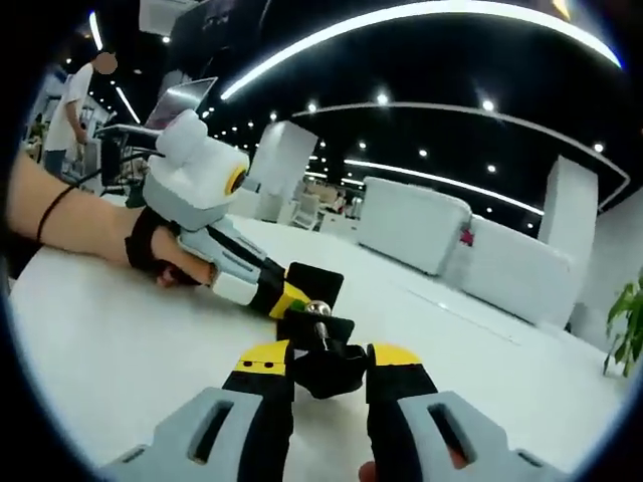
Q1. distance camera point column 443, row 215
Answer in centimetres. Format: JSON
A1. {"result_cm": 63.6}

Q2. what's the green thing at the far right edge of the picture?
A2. It's a leafy green plant.

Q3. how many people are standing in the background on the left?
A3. There is one person standing there.

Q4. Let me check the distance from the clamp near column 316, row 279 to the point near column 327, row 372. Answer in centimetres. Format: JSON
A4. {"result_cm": 10.2}

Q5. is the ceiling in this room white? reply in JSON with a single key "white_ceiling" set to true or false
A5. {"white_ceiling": false}

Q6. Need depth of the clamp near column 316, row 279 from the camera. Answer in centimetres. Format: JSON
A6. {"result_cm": 18.7}

